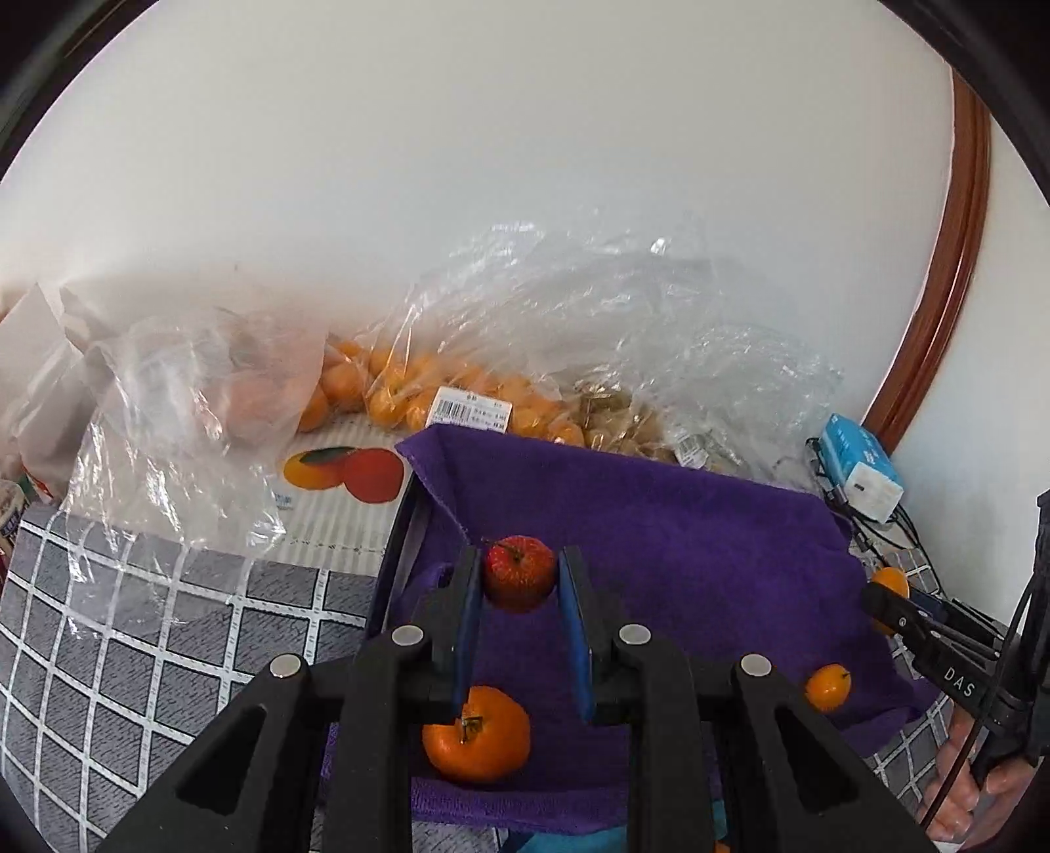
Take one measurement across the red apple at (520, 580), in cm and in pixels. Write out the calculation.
Physical size: about 2.4 cm
Opposite edges: (520, 535), (520, 613)
Apparent size = 613 - 535 = 78 px
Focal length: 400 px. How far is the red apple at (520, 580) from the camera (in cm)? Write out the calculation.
Depth = focal length * physical size / apparent size = 400 * 2.4 / 78 = 12.3 cm
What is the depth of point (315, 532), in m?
0.21
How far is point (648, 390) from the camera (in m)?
0.32
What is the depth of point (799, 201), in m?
0.28
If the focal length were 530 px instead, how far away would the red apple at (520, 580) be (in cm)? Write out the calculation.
Depth = focal length * physical size / apparent size = 530 * 2.4 / 78 = 16.3 cm
